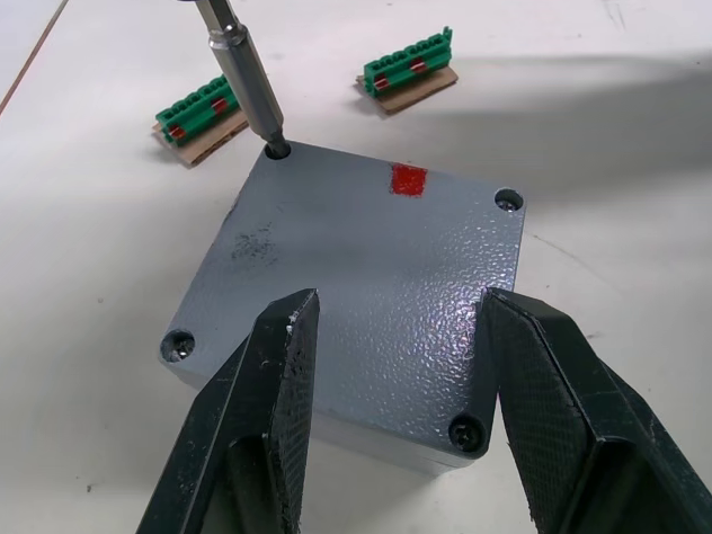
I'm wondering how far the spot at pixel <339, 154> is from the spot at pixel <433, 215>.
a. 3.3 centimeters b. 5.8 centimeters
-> a. 3.3 centimeters
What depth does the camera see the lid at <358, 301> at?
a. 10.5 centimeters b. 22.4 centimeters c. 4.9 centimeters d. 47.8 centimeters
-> a. 10.5 centimeters
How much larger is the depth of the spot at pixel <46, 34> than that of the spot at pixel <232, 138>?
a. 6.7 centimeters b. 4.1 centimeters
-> b. 4.1 centimeters
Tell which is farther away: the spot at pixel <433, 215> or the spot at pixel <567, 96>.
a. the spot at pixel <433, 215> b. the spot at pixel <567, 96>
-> b. the spot at pixel <567, 96>
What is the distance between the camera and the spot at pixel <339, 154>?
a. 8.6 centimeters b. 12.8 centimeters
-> b. 12.8 centimeters
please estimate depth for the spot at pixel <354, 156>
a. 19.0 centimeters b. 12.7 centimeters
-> b. 12.7 centimeters
